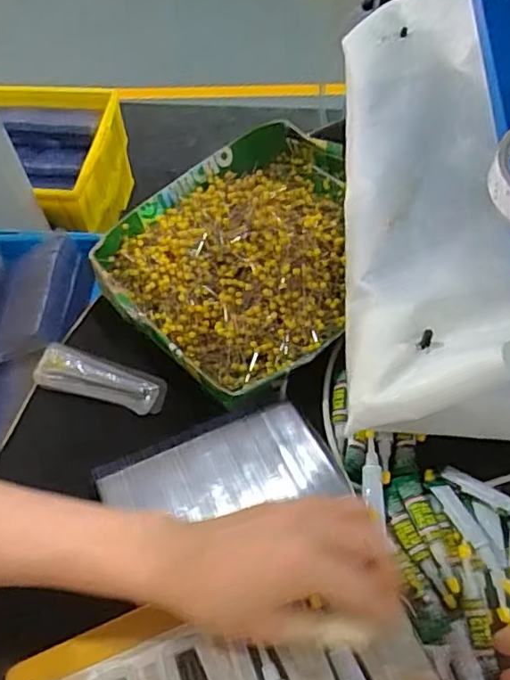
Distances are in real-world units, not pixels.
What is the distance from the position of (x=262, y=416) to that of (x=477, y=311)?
0.164 meters

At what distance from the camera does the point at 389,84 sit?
0.572 m

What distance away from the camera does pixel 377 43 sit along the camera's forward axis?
611 mm

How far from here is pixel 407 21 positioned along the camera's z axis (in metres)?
0.608

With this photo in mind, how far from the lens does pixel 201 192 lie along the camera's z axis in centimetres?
56.7

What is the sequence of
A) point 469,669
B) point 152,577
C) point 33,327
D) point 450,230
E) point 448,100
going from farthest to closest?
point 33,327 > point 448,100 > point 450,230 > point 469,669 > point 152,577

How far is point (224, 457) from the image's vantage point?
0.433m

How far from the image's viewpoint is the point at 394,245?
459mm

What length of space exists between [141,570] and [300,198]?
1.252 feet

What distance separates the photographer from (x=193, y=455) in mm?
434

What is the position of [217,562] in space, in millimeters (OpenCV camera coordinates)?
(-19, 112, 298)

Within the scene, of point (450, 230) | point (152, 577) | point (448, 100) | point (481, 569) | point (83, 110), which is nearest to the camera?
point (152, 577)

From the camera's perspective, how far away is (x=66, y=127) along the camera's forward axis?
62.03 inches

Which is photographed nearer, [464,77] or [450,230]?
[450,230]

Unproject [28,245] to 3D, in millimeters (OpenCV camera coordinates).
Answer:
(-299, -124, 797)

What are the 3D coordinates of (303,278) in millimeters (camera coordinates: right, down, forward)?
(40, -50, 512)

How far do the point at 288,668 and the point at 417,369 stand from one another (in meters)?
0.196

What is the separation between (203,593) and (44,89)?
160.0 centimetres

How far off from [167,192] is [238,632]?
0.401m

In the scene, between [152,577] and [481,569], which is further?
[481,569]

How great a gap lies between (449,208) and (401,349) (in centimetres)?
13.2

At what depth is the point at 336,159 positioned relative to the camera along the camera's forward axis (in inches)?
23.90

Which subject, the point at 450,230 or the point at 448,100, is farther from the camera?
the point at 448,100
